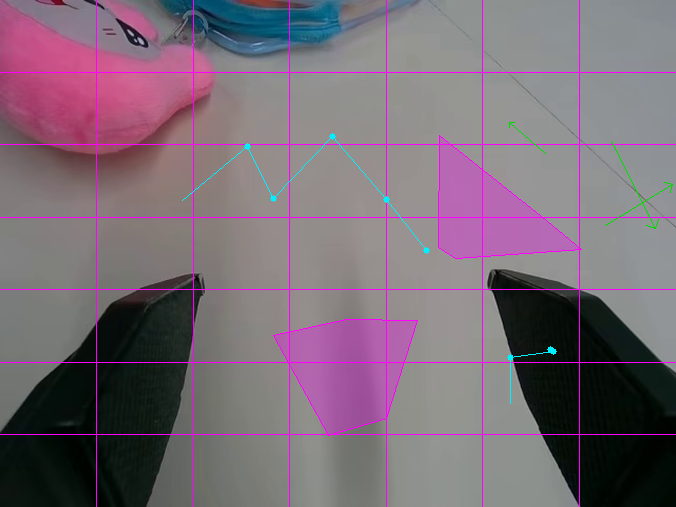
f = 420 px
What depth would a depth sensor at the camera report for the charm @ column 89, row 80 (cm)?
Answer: 15.8cm.
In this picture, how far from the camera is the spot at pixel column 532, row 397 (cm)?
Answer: 8.2cm.
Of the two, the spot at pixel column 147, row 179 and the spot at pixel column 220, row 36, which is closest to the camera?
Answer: The spot at pixel column 147, row 179.
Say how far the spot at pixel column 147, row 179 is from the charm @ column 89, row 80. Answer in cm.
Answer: 5.1cm.
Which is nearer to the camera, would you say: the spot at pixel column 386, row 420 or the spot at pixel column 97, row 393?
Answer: The spot at pixel column 97, row 393.
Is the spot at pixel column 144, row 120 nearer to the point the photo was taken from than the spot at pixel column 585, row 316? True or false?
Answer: False.
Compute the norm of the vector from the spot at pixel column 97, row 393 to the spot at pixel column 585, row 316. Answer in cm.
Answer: 7.6cm.
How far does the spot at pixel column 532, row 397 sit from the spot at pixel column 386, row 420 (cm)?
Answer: 9.0cm.
